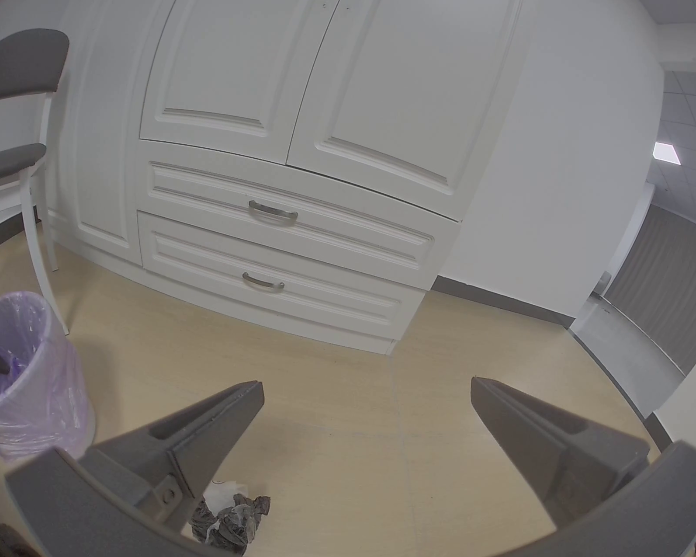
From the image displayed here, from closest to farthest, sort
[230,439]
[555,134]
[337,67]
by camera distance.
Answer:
[230,439] → [337,67] → [555,134]

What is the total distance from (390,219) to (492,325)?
969mm

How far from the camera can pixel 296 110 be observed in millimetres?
366

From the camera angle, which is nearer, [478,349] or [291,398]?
[291,398]

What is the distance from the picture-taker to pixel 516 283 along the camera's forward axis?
115.5 cm

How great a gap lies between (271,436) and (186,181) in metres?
0.57

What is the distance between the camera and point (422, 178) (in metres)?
0.42

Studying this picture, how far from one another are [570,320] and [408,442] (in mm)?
1842

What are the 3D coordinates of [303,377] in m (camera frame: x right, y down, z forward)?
(-0.113, 0.248, 0.544)

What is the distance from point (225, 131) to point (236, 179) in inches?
4.08

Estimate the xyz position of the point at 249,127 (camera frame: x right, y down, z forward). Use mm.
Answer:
(-202, -298, 380)

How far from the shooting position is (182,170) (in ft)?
1.37

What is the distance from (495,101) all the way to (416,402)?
2.437 ft

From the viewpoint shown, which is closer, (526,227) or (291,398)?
(291,398)

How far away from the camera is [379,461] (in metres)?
0.40

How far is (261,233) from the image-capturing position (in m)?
0.49

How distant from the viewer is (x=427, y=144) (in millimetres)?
386

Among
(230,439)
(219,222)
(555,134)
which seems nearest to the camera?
(230,439)

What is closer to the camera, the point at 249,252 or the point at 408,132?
the point at 408,132

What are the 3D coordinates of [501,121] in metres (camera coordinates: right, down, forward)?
(0.313, -0.322, 0.344)

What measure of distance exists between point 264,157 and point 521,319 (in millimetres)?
1599

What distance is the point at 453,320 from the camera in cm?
99.3

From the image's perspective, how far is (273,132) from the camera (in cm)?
38.6
